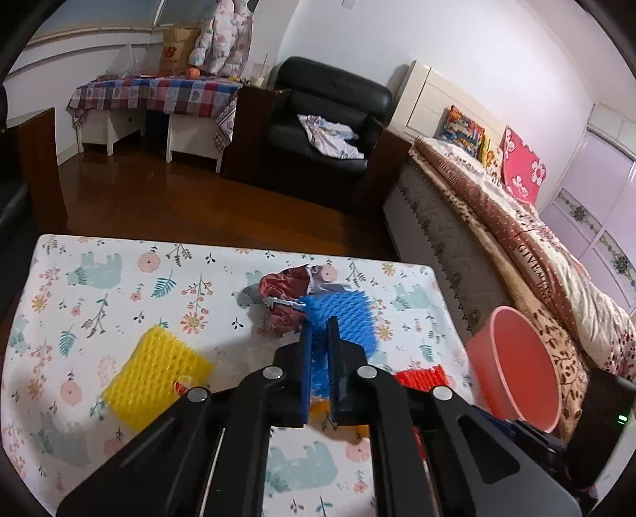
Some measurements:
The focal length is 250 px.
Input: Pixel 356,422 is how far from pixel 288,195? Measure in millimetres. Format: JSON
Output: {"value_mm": 1312}
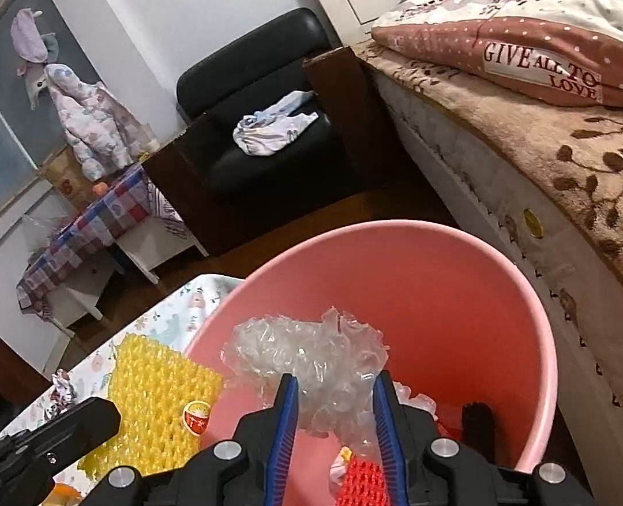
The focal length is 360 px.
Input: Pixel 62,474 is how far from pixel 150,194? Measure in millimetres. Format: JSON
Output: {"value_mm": 1264}
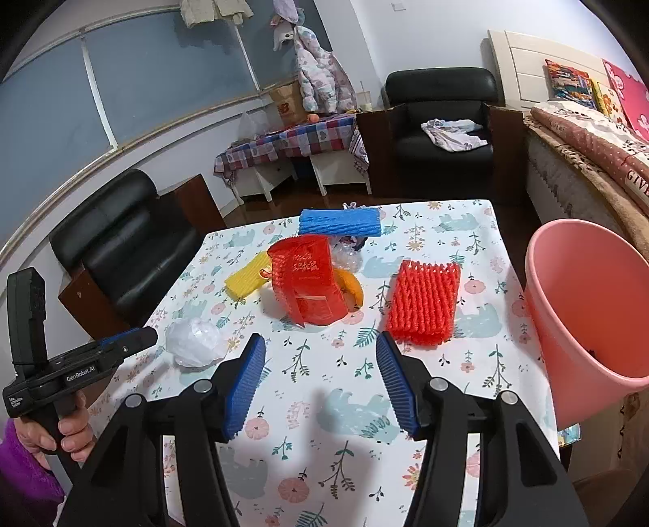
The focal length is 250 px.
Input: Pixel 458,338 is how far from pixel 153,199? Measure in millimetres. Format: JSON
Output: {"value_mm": 1503}
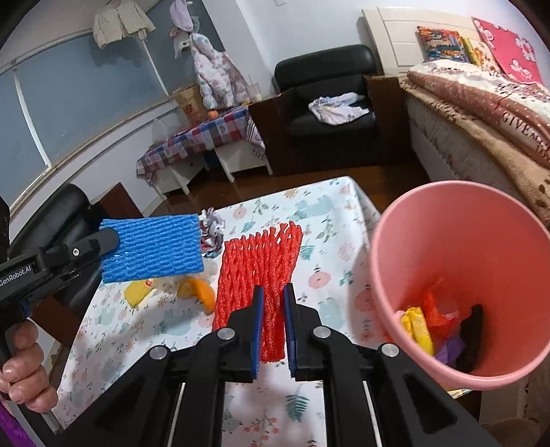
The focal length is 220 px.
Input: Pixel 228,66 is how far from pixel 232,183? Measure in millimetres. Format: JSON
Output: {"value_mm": 1018}
